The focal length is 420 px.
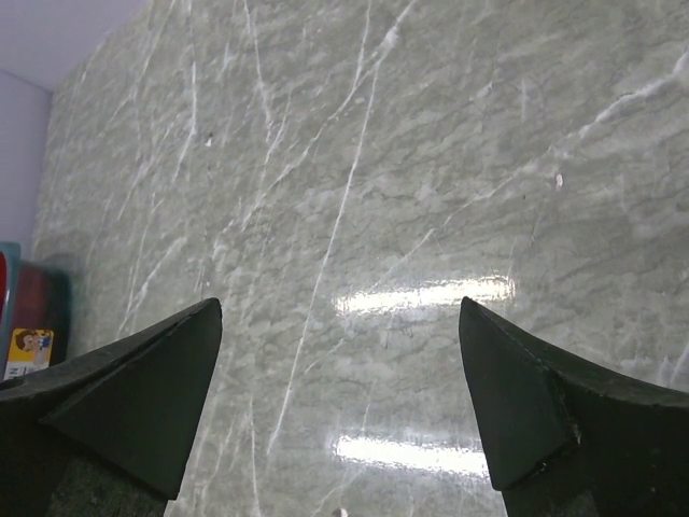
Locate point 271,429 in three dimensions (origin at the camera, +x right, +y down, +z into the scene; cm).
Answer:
(-6.7, 14.2, 34.5)

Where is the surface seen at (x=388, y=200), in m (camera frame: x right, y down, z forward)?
(0.026, -0.042, 0.316)

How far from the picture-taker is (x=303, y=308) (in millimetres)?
347

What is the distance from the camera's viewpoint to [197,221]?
0.453 meters

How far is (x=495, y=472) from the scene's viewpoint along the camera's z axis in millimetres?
109

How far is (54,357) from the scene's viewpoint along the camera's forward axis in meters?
0.573

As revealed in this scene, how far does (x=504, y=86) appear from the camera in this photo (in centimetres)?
27.8

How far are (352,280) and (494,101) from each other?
160 mm

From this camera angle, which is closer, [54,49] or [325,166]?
[325,166]

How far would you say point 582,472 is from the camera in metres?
0.067

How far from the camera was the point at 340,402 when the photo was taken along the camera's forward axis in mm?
311

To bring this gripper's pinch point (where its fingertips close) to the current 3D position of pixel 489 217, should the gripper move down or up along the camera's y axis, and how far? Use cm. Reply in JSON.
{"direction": "up", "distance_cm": 4.4}

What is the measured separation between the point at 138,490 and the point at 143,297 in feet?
1.462

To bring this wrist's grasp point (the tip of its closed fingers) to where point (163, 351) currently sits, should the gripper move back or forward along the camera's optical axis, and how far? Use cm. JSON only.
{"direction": "back", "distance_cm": 4.6}

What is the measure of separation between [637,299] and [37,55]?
96.6cm

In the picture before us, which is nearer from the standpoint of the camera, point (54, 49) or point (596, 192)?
point (596, 192)

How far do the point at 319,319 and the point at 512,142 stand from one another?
190 millimetres

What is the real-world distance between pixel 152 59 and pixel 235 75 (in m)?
0.209

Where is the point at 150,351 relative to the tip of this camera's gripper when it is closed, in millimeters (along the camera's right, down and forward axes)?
(-42, 4, -52)

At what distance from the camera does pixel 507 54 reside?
0.280 metres

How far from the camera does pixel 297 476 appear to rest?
32.3cm

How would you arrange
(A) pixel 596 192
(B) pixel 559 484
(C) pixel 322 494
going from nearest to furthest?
(B) pixel 559 484 < (A) pixel 596 192 < (C) pixel 322 494

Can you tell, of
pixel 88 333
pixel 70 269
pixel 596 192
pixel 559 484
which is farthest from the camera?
pixel 70 269

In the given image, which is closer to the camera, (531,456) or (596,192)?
(531,456)

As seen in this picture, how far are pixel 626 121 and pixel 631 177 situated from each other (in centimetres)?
3.3

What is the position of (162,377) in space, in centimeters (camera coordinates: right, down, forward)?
(-4.7, 3.0, 10.3)

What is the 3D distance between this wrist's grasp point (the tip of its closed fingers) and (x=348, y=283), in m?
0.176
